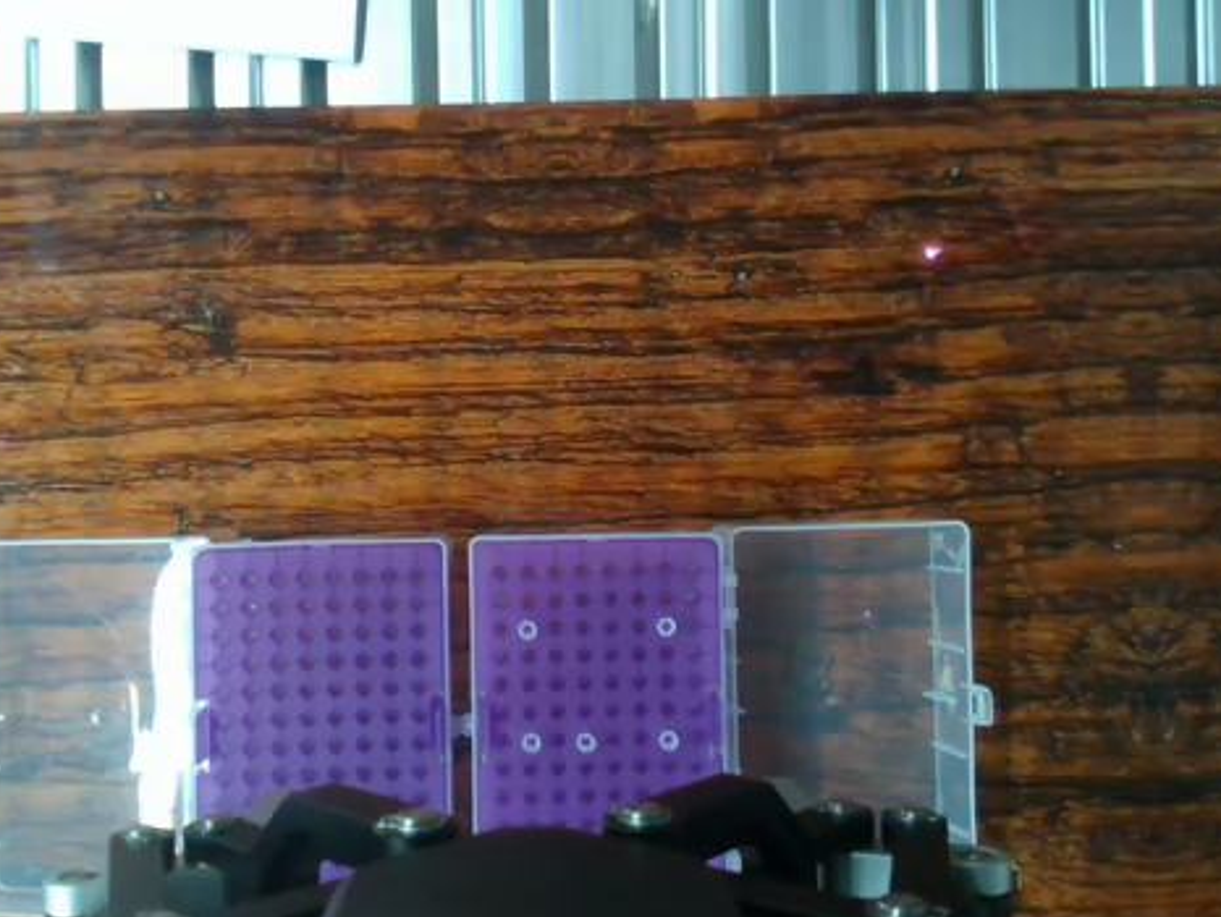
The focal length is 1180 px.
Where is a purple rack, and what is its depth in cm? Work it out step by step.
Pixel: (593, 606)
Opposite edges: (471, 684), (720, 681)
Size in the image = √((720 - 471)² + (684 - 681)²) = 249 px
Actual size ≈ 8.0 cm
Depth = focal length · actual size / size in the image = 1180 · 8.0 / 249 = 37.9 cm
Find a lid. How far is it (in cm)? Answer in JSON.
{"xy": [863, 698], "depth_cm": 42.5}
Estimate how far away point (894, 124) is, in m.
0.428
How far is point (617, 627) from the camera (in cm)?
37.9
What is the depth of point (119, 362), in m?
0.423
